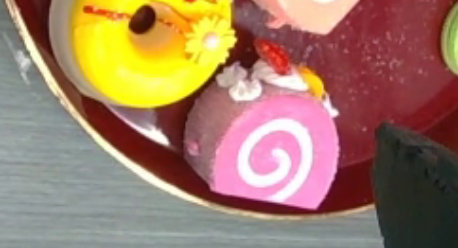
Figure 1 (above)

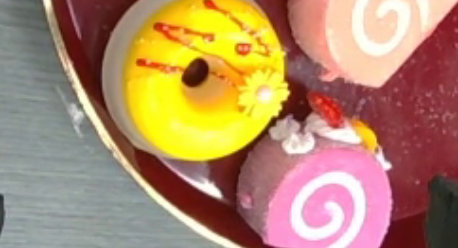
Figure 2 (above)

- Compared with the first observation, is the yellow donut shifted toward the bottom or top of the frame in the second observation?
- Bottom.
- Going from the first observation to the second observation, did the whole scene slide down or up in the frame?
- Down.
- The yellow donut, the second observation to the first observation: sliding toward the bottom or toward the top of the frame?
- Toward the top.
